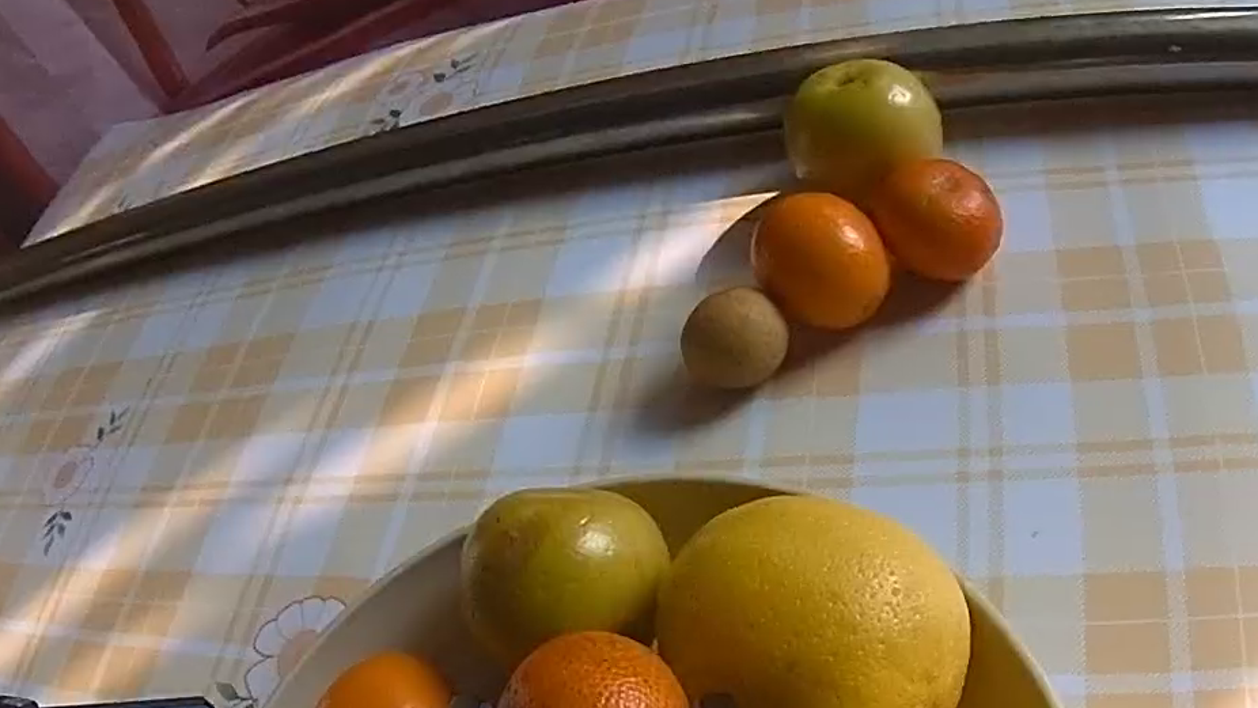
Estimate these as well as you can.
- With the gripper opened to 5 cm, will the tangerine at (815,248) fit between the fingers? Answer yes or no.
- yes
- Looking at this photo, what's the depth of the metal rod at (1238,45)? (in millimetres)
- About 249 mm from the camera.
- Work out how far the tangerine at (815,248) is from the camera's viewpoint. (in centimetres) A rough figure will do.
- The depth is 26 cm.
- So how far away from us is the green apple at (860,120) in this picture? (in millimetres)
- Roughly 269 mm from the viewpoint.
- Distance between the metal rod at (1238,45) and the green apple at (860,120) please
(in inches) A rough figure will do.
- Estimated: 5 in.
